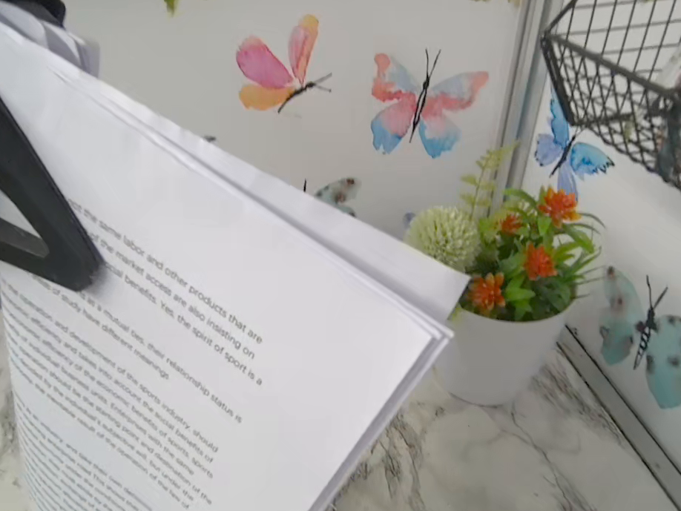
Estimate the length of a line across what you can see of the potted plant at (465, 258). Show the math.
Physical span ≈ 14.4 cm
Opposite edges: (413, 219), (560, 330)
Span in the image = √((560 - 413)² + (330 - 219)²) = 184 px
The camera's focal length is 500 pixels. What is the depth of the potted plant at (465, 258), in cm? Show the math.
Depth = focal length × physical span / span in the image = 500 × 14.4 / 184 = 39.1 cm
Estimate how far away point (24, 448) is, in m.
0.24
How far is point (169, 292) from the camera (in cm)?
15.6
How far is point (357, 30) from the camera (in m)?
0.56
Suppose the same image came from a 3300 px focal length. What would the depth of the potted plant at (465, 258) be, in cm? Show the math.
Depth = focal length × physical span / span in the image = 3300 × 14.4 / 184 = 258.3 cm
